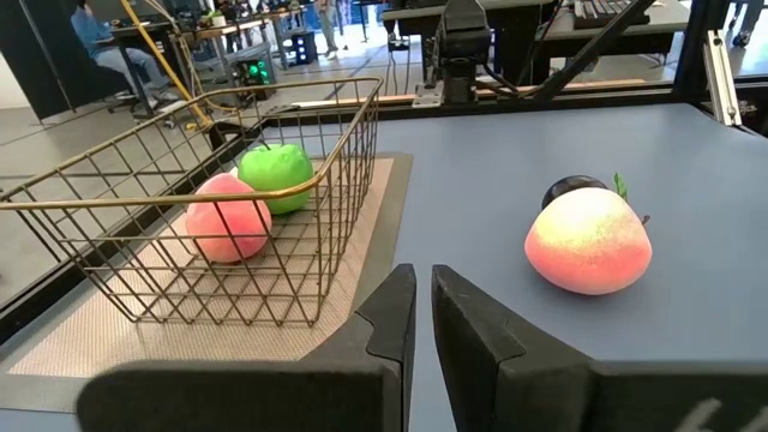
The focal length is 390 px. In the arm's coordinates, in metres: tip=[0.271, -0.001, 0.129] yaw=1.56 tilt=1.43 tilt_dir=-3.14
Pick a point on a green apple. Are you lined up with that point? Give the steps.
Green apple: at (276, 166)
Where the gripper would land if lowered straight down: below the image
Gap right in the image: about -0.135 m
Gap up in the image: about 0.302 m
Image right, in the arm's axes = (cos(yaw), sin(yaw)) = (cos(1.56), sin(1.56)) = (0.011, 1.000)
Image up, in the arm's axes = (-sin(yaw), cos(yaw)) = (-1.000, 0.011)
Move = gap right * image right + gap up * image up = -0.135 * (0.011, 1.000) + 0.302 * (-1.000, 0.011) = (-0.303, -0.132) m
Goal = tip + move = (0.271, -0.001) + (-0.303, -0.132) = (-0.032, -0.133) m
Distance to move = sqrt((-0.303)^2 + (-0.132)^2) = 0.331 m
Lined up (within 0.02 m)? 0.331 >= 0.02, so no
